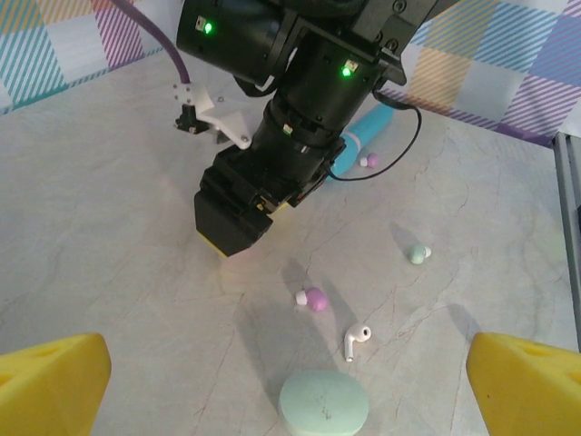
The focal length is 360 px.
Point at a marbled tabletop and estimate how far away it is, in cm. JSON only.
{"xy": [110, 228], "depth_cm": 35.3}
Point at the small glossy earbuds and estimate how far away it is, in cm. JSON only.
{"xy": [357, 333], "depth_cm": 28.6}
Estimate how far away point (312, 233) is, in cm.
37.5
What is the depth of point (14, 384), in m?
0.06
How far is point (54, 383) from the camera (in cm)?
7.0
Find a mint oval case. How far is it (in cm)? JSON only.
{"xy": [324, 403], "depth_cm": 23.1}
